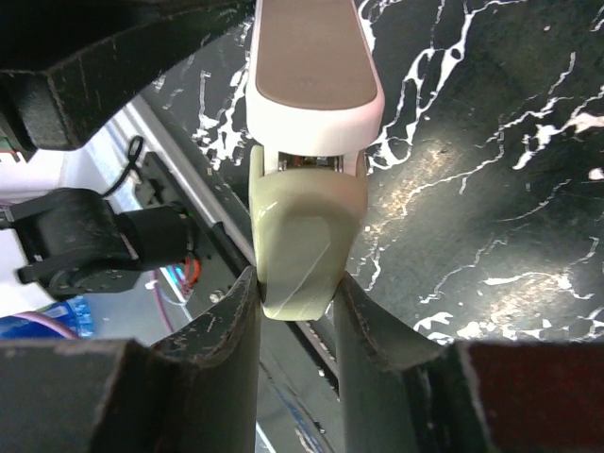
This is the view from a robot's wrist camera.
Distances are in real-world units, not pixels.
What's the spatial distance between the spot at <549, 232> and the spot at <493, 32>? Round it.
4 in

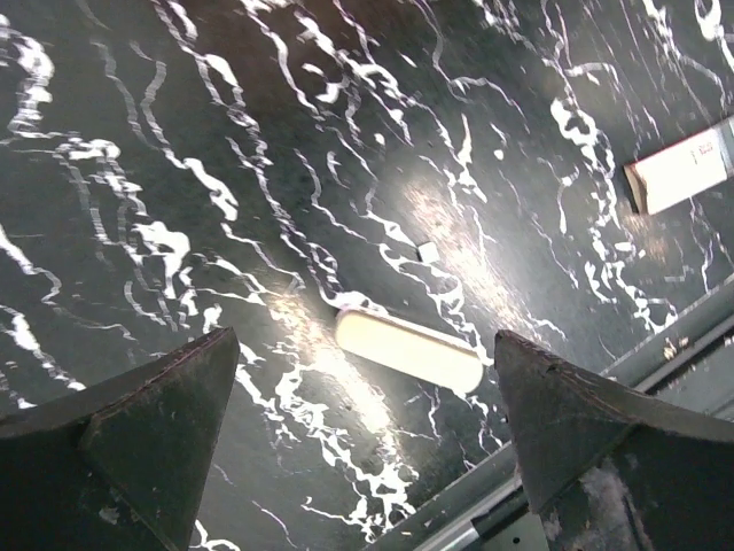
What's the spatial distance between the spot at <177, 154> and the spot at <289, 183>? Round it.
3 in

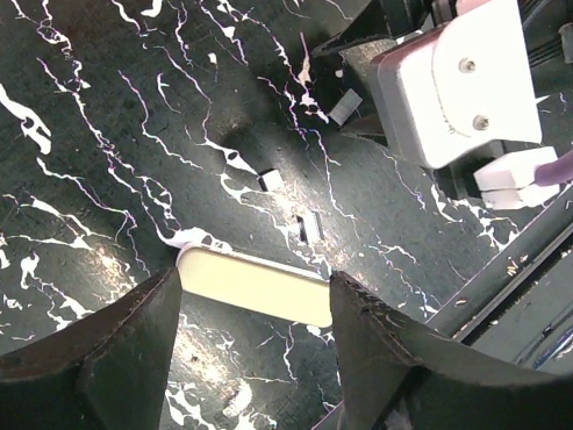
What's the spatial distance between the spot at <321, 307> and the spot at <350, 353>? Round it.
6 in

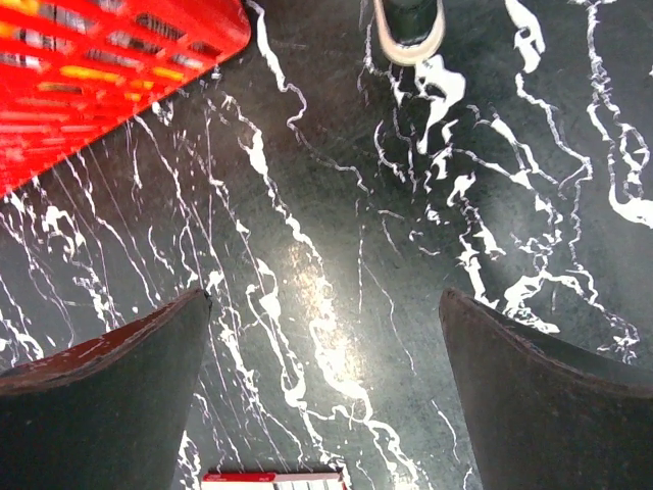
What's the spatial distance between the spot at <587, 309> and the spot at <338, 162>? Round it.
7 in

